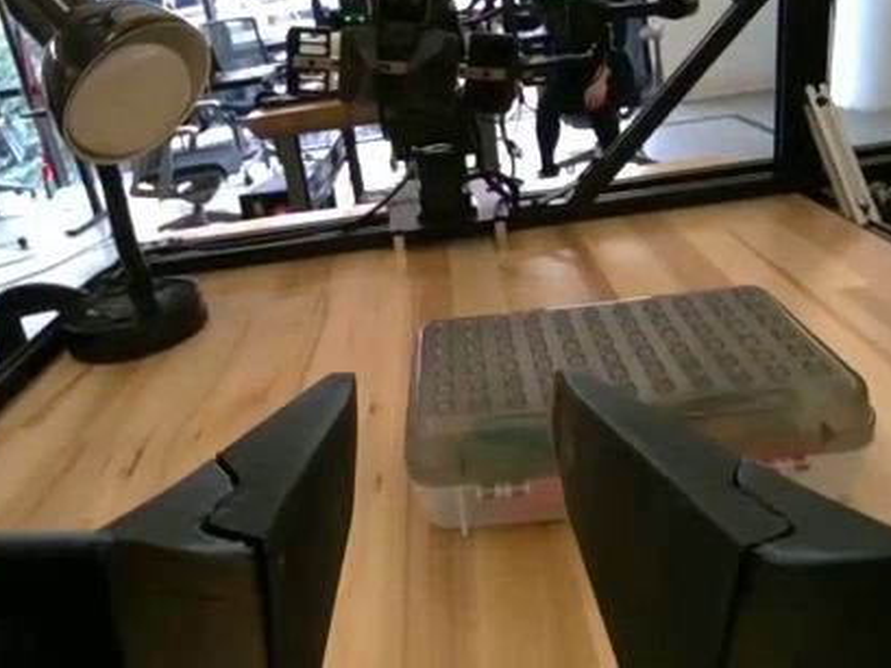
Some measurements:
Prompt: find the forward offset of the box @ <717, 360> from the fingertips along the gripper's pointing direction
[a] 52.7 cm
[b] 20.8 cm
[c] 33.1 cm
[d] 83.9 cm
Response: b

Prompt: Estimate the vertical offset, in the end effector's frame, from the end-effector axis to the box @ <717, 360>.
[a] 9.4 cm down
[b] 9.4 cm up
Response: a

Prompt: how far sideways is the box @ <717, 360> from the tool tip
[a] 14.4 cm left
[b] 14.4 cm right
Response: b

